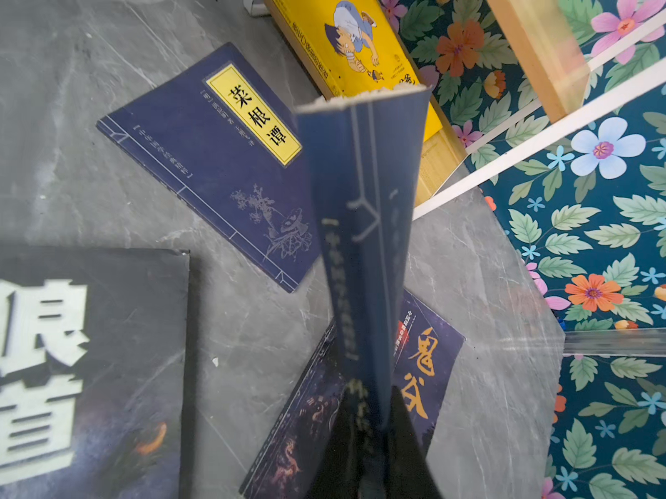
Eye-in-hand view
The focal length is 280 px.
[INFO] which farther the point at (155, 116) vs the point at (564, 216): the point at (564, 216)
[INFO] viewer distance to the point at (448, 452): 12.2 inches
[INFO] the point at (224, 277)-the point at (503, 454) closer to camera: the point at (224, 277)
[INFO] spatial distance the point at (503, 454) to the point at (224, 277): 15.9 inches
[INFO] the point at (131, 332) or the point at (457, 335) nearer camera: the point at (131, 332)
